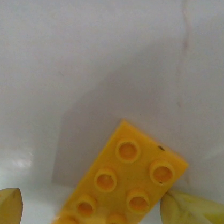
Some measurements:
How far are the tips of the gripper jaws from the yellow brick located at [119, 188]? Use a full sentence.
Measured from the fingertips, the yellow brick located at [119, 188] is 0.014 m away.
